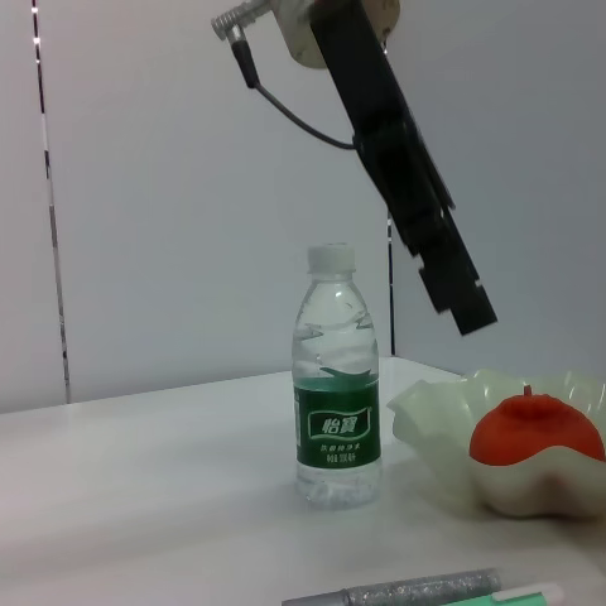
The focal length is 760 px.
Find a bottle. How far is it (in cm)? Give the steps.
Pixel: (336, 359)
Edges: (332, 245), (339, 507)
Apparent size = sqrt((339 - 332)^2 + (507 - 245)^2) = 262 px
Real size: about 17.8 cm
Depth = focal length * real size / apparent size = 760 * 17.8 / 262 = 51.6 cm
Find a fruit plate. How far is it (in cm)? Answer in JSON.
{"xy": [558, 482], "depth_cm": 46.1}
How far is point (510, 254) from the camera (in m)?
0.817
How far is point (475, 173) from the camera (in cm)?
85.6
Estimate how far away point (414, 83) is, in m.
0.938
